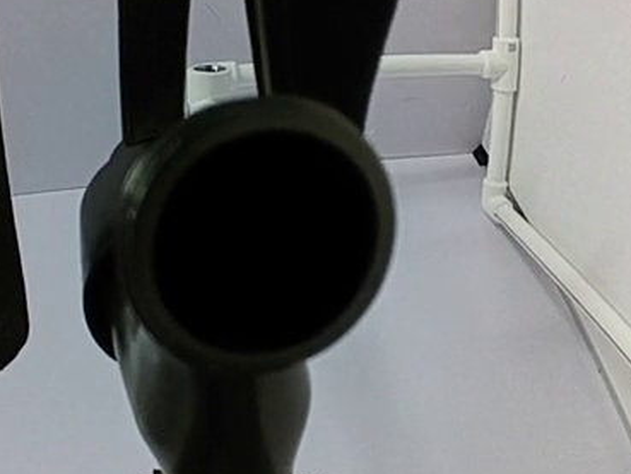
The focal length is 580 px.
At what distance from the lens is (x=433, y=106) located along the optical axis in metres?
0.814

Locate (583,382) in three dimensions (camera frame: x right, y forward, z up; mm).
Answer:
(299, 590, -160)

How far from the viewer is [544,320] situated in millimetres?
650

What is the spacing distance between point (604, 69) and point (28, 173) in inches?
29.51

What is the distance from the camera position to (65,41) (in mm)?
641

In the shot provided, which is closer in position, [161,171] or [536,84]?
[161,171]

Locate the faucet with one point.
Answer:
(260, 231)

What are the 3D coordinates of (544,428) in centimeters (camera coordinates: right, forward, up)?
(24.0, 55.3, -19.7)

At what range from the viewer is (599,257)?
56.5 cm

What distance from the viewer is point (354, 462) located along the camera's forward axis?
0.530 meters

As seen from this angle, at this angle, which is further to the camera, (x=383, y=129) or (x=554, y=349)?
(x=383, y=129)

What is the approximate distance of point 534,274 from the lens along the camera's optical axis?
70.0 centimetres

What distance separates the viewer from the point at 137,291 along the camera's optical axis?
38 millimetres

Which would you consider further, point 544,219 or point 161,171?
point 544,219

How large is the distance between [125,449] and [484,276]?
0.456 meters

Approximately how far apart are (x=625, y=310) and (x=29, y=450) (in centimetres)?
61.3

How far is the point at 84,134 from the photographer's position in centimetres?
73.9

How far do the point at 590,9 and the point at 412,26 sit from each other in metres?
0.255
